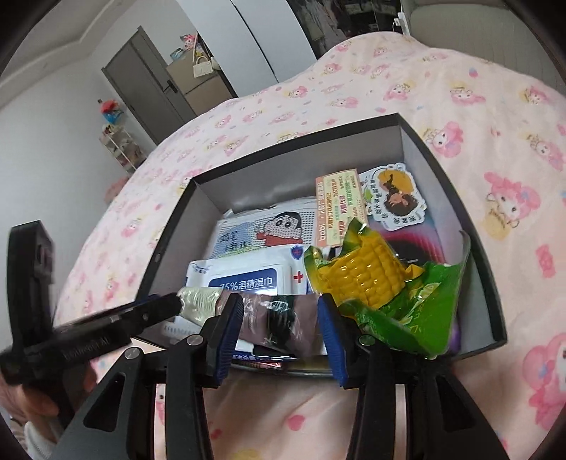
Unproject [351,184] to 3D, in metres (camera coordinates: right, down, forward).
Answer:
(0.084, -0.068, 0.240)

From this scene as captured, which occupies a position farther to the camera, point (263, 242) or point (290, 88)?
point (290, 88)

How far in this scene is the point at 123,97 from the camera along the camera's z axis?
1844 mm

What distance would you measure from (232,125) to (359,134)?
0.65m

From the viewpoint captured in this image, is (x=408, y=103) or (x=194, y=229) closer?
(x=194, y=229)

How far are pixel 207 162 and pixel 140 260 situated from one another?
0.33 m

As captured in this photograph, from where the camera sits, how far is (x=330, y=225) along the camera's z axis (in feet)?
0.73

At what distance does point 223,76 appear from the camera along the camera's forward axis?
1.49 metres

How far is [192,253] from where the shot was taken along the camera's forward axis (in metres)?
0.28

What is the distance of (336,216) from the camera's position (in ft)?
0.73

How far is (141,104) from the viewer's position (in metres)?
1.98

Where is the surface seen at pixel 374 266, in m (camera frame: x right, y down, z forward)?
(0.059, 0.015, 0.126)

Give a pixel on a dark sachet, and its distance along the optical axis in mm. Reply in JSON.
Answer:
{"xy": [293, 311], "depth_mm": 133}

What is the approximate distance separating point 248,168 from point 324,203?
112mm

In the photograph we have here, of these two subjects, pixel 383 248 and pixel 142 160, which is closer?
pixel 383 248

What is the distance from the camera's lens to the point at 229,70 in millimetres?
1409

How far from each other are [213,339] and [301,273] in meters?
0.11

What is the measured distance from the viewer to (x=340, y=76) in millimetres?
622
